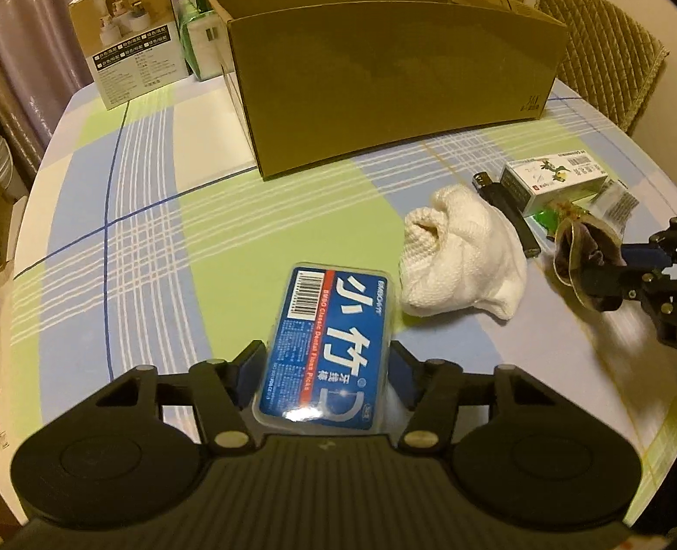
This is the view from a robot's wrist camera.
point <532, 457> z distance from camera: 4.9 centimeters
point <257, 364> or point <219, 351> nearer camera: point <257, 364>
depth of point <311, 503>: 4.4 centimeters
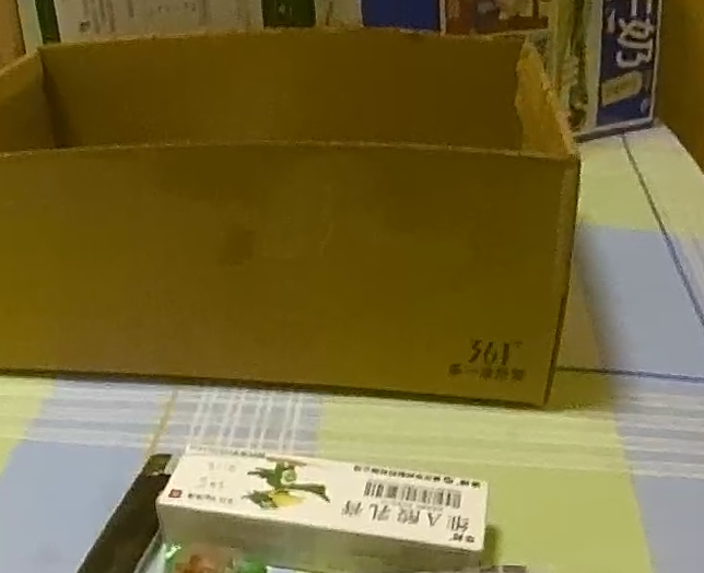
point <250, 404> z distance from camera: 40.4 centimeters
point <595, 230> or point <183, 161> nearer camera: point <183, 161>
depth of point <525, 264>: 36.1 centimeters
